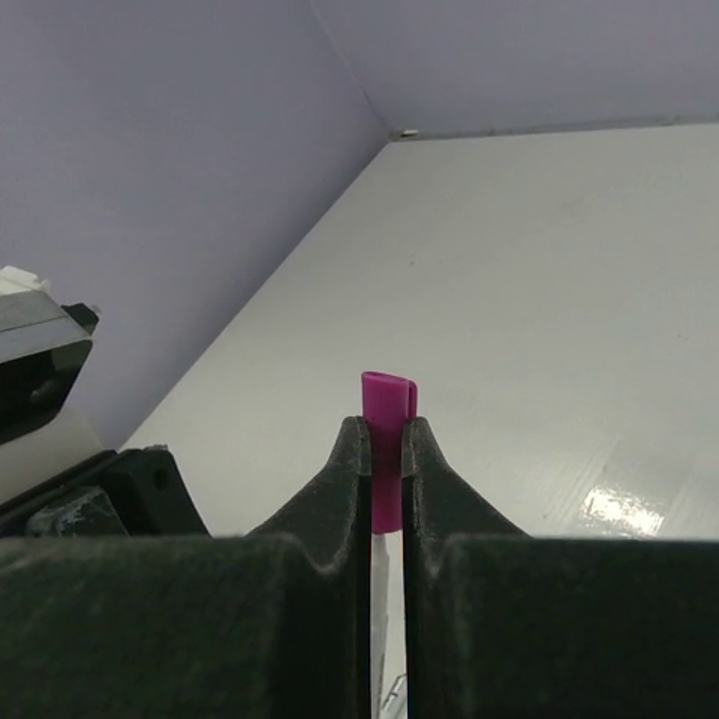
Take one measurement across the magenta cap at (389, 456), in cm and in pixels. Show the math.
Actual size ≈ 3.6 cm
Edges: (389, 375), (389, 531)
Size in the image = 531 − 375 = 156 px
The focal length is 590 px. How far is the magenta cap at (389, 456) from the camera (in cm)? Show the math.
Depth = focal length × actual size ÷ size in the image = 590 × 3.6 ÷ 156 = 13.6 cm
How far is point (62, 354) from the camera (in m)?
0.16
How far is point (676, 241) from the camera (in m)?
0.47
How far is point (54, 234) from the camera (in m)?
0.64
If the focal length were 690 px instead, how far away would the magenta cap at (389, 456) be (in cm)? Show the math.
Depth = focal length × actual size ÷ size in the image = 690 × 3.6 ÷ 156 = 15.9 cm
